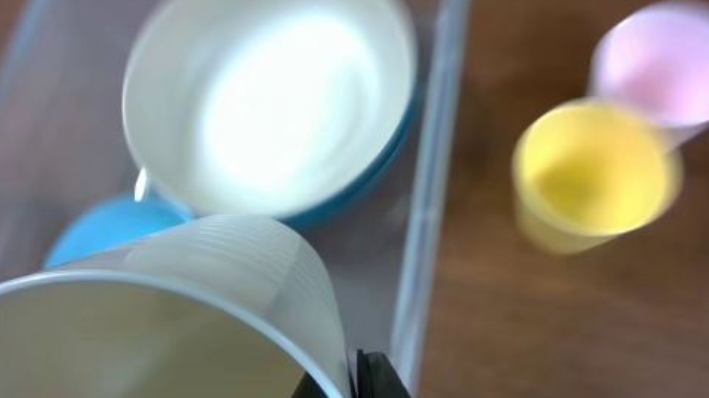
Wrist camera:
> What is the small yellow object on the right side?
A cup
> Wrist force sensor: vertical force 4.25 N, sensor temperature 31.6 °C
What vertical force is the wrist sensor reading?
The wrist sensor reads a vertical force of 4.25 N.
> So which is further, the container at <438, 153> or pixel <3, 101>?
pixel <3, 101>
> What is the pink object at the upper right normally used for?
Holding drinks
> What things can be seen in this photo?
There is a clear bin holding a bowl with a white inside and a blue object, a yellow cup and a pink cup on a brown wooden surface, a large whitish cup up close, and black gripper tips at the bottom edge.
